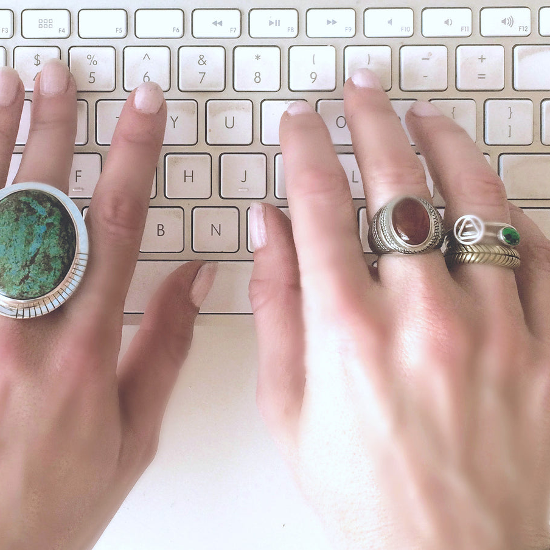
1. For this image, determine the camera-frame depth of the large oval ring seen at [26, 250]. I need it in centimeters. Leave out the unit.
25.0
